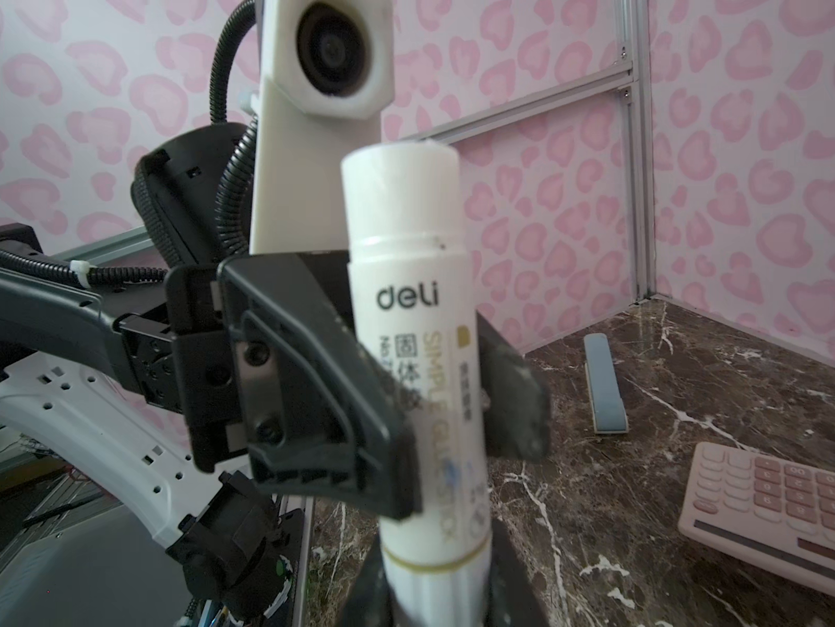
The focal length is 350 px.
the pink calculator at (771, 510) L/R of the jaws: right
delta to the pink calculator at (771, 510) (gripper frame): right by 305 mm, down by 202 mm, forward by 143 mm
